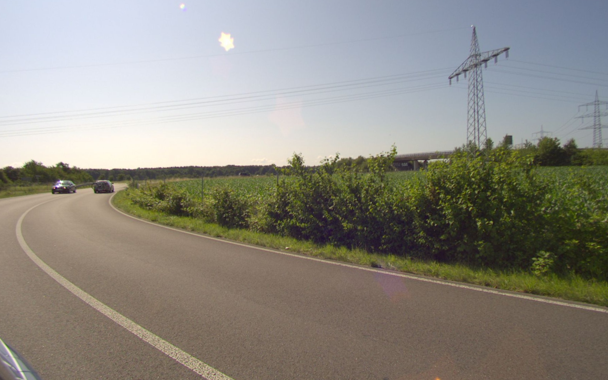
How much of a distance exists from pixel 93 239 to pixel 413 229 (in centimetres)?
856

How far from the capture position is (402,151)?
866 cm

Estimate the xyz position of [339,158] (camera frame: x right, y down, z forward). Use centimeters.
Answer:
(98, -85, 981)

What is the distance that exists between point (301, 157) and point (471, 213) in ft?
15.9

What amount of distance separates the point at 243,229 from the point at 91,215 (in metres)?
9.99

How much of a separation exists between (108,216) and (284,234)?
36.1 ft

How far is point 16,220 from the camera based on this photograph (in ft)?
48.3

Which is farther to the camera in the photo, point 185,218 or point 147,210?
point 147,210

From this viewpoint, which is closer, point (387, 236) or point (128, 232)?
point (387, 236)

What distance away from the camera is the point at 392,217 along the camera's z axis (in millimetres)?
8110

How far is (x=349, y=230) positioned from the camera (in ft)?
27.8

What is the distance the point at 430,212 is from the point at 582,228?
2557 mm

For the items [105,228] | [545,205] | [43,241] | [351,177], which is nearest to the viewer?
[545,205]

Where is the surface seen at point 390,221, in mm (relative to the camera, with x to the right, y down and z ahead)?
(1961, 693, 8194)

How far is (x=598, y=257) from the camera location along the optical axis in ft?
19.8

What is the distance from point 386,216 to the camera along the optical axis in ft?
27.2

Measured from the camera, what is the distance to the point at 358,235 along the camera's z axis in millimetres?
8776

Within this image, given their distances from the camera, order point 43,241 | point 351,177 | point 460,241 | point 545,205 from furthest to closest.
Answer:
point 43,241, point 351,177, point 460,241, point 545,205

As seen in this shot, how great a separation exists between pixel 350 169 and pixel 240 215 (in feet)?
16.4

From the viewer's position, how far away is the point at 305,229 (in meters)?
10.4

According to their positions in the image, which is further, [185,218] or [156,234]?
[185,218]

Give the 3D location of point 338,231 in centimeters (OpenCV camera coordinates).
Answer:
(87, 103, 920)

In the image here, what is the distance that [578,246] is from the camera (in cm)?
600
